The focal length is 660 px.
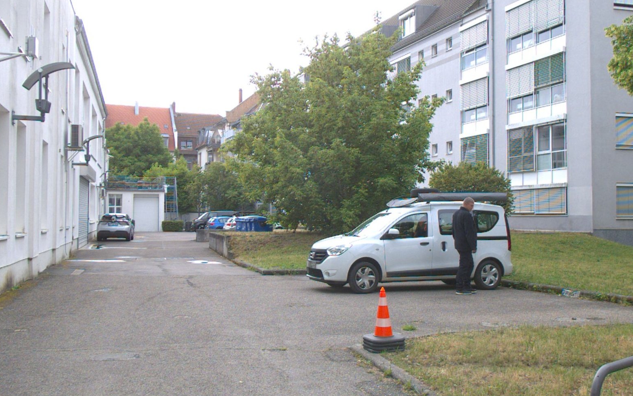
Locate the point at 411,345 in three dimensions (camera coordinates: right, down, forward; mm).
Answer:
(1004, 1480, 6954)

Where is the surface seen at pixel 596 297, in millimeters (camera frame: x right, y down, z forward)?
(5009, 1693, 11837)

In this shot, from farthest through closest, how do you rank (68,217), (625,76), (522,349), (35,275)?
(68,217) → (625,76) → (35,275) → (522,349)

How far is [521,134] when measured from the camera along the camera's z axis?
3444cm

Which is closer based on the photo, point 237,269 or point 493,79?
point 237,269

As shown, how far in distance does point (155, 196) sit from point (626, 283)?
5578 cm

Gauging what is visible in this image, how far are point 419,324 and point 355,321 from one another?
899 millimetres

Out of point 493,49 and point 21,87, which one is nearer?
point 21,87

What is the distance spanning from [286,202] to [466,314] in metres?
15.6

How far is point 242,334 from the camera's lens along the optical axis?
821 cm

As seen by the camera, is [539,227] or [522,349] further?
[539,227]

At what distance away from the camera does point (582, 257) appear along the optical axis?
2276 cm

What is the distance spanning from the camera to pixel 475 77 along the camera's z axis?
38.4 meters

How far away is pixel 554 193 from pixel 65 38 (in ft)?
75.3

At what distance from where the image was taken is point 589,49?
98.8ft

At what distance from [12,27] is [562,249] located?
19911 millimetres

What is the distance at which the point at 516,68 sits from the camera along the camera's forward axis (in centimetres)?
3469

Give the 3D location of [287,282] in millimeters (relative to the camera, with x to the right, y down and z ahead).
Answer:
(-704, 1947, 15894)

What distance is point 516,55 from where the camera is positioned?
115ft

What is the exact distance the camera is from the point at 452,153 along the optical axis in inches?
1600

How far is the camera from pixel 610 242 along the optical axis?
91.2 ft

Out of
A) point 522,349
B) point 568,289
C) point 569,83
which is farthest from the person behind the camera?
point 569,83

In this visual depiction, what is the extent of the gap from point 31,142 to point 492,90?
27.5 metres
